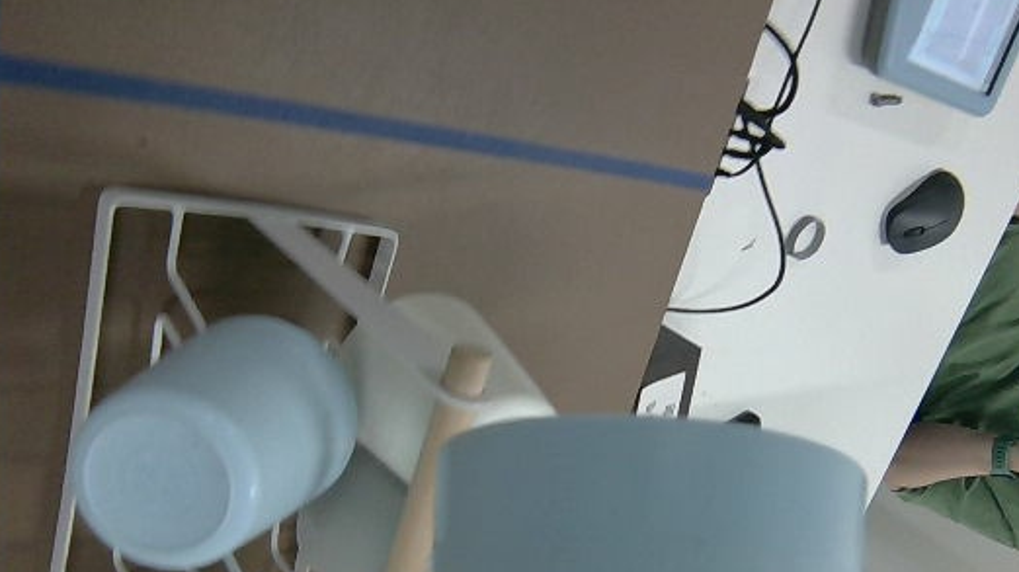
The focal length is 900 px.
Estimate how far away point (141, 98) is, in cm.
34.7
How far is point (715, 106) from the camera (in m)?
0.541
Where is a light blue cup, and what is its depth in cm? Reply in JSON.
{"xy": [235, 430], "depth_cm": 25.9}
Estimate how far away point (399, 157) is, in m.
0.428
